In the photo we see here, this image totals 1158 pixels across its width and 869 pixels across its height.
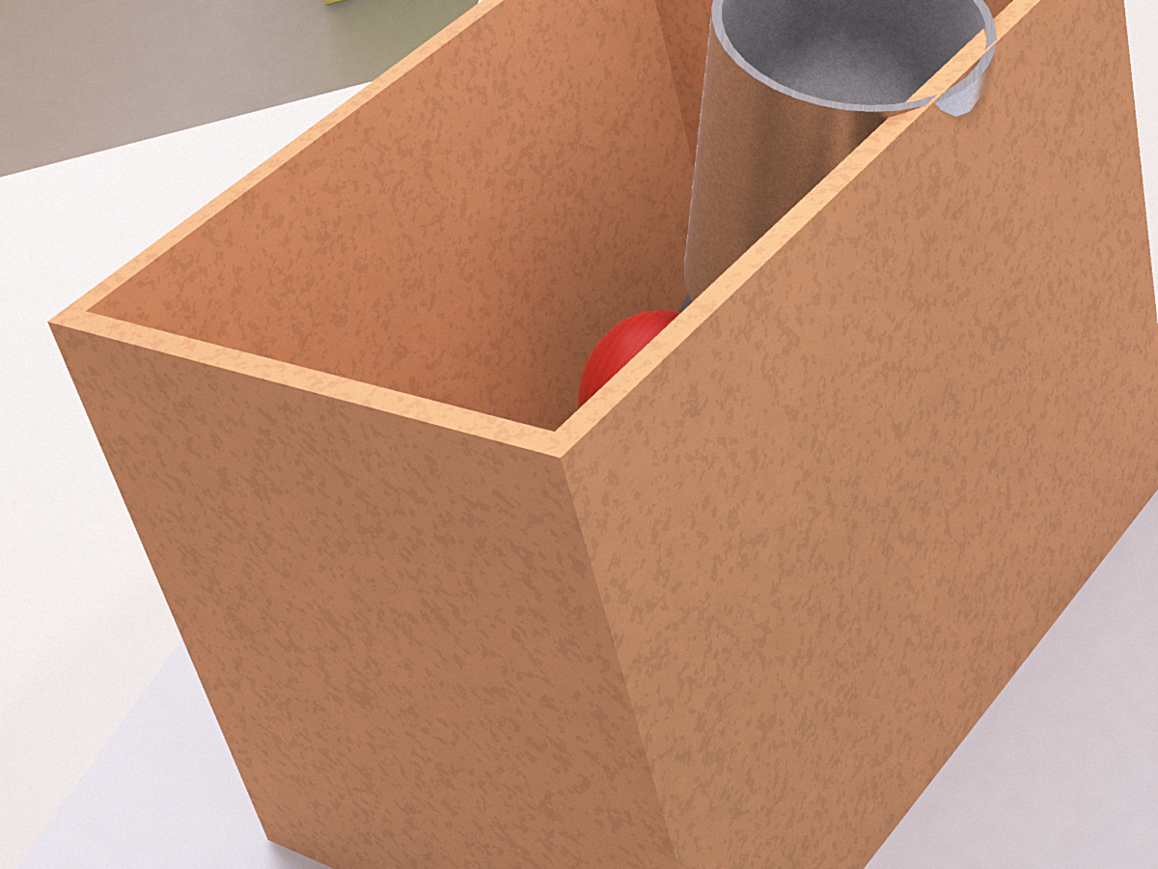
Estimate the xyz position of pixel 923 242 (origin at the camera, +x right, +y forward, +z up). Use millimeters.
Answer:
(103, 686, 57)

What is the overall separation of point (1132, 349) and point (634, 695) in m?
0.287

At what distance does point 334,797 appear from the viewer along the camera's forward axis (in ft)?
2.486

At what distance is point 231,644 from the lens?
73.9 centimetres

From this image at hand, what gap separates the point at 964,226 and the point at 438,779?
234mm

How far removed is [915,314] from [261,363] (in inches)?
7.73

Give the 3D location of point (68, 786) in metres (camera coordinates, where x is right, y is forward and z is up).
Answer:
(-0.192, 0.863, -0.132)

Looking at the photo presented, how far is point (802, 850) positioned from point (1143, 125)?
1.656ft

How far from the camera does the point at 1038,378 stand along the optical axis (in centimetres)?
76.2

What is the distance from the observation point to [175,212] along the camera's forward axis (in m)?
1.238

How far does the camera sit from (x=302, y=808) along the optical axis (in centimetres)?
77.8

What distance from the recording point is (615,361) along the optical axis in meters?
0.795

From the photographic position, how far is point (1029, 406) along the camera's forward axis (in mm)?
760

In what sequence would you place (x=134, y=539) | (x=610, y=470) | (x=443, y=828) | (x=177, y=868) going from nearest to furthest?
1. (x=610, y=470)
2. (x=443, y=828)
3. (x=177, y=868)
4. (x=134, y=539)

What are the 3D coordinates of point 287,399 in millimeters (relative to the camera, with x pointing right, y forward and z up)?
(-80, 631, 10)

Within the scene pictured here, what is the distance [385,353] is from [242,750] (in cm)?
14.4

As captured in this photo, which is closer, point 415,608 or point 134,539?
point 415,608

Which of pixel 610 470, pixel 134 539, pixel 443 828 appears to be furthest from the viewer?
pixel 134 539

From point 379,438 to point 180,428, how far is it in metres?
0.090

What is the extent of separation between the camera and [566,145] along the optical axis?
33.45 inches

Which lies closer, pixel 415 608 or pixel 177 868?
pixel 415 608

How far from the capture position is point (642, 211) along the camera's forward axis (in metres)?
0.894

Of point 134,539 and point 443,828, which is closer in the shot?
point 443,828
